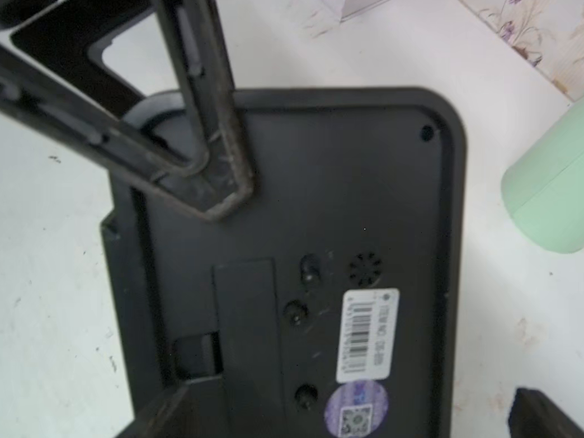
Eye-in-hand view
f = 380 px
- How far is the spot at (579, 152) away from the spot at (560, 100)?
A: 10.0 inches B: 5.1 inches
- A
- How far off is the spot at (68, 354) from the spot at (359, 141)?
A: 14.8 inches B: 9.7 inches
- B
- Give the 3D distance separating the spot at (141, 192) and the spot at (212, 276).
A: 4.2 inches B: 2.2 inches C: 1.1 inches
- C
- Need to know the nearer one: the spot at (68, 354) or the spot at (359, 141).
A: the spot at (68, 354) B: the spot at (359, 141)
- B
